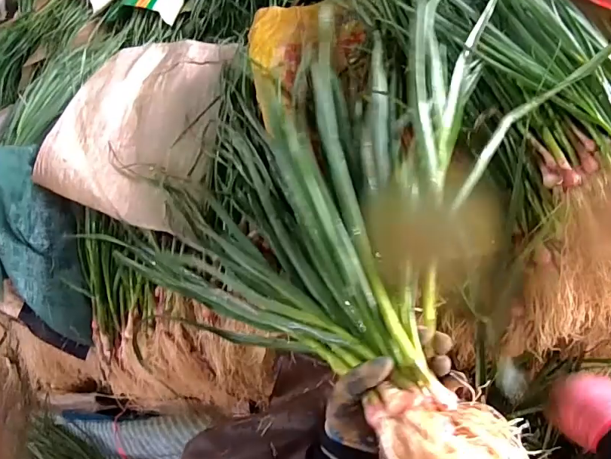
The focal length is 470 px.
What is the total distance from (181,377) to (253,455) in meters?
0.243

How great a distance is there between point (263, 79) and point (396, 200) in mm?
291

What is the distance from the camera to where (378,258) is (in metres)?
0.397

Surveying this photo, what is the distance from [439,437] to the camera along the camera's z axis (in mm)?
295

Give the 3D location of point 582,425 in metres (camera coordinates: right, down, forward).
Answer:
(0.253, 0.182, 0.348)

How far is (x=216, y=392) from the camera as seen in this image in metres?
0.723

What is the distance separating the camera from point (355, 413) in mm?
361

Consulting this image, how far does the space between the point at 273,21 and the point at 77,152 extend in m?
0.381

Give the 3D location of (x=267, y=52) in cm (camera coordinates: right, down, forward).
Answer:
(-6.5, -25.8, 65.0)

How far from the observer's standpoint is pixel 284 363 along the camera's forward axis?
0.530 metres

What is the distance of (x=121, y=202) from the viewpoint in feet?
2.172

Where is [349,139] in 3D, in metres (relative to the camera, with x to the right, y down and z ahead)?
(0.045, -0.099, 0.505)

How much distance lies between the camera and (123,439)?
783 millimetres

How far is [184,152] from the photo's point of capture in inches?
26.96

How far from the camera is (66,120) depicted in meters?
0.745
